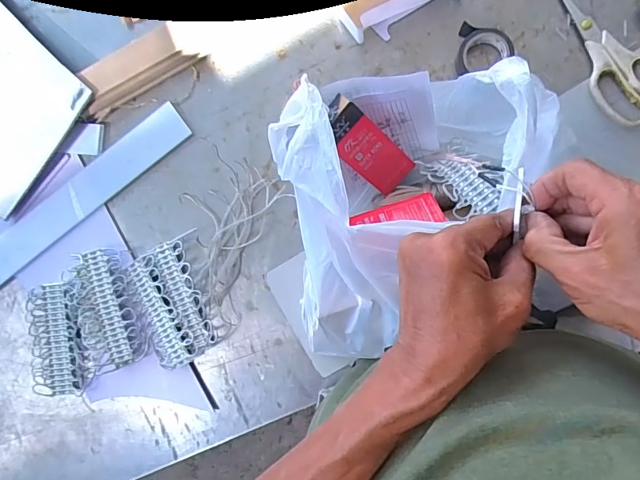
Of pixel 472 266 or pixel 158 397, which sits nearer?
pixel 472 266

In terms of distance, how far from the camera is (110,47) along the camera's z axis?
1.852ft

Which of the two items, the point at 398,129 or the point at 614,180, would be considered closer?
the point at 614,180

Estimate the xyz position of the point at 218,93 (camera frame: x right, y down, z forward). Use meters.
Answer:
(-0.125, -0.180, 0.540)

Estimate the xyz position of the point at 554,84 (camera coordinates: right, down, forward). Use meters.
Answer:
(0.258, -0.172, 0.486)

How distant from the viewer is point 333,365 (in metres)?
0.51

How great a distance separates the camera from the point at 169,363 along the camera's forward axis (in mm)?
528

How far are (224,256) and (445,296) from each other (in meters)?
0.33

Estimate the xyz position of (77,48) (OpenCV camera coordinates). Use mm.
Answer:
(-312, -245, 566)

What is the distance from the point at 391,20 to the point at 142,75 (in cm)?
30.4

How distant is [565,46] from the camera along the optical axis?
1.581 ft

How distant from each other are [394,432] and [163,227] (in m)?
0.39

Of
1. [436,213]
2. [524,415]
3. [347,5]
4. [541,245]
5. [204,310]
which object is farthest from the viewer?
[204,310]

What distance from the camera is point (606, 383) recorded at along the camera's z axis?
0.874 ft

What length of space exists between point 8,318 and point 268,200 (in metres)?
0.38

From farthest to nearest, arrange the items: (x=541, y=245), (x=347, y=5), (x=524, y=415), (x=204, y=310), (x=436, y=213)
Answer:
(x=204, y=310) → (x=347, y=5) → (x=436, y=213) → (x=541, y=245) → (x=524, y=415)

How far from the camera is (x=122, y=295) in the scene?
1.750 ft

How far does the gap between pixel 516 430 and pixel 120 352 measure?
45.2 centimetres

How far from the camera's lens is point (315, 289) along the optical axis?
42.8cm

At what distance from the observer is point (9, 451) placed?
57.3cm

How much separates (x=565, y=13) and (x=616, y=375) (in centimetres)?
40.0

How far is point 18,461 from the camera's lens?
0.57 metres

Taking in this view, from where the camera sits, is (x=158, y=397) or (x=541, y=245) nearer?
(x=541, y=245)
